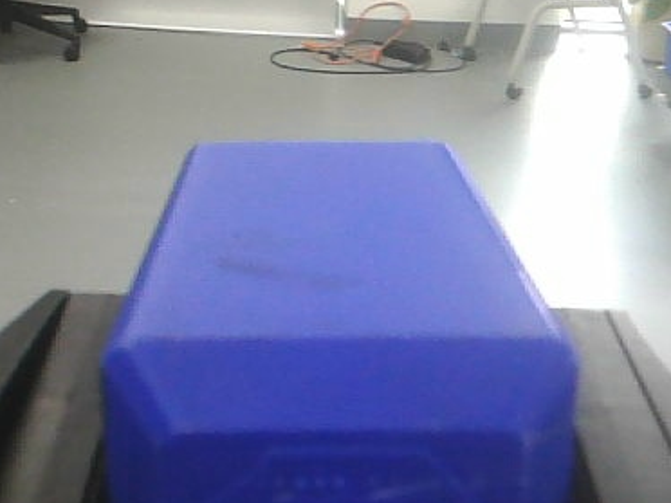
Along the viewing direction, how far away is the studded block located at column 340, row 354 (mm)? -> 81
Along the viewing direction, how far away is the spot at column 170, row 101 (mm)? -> 2744
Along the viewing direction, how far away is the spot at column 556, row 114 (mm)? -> 2857
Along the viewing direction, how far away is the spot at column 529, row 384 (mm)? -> 80
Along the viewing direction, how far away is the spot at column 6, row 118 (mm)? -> 2570
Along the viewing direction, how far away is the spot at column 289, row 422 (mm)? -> 76
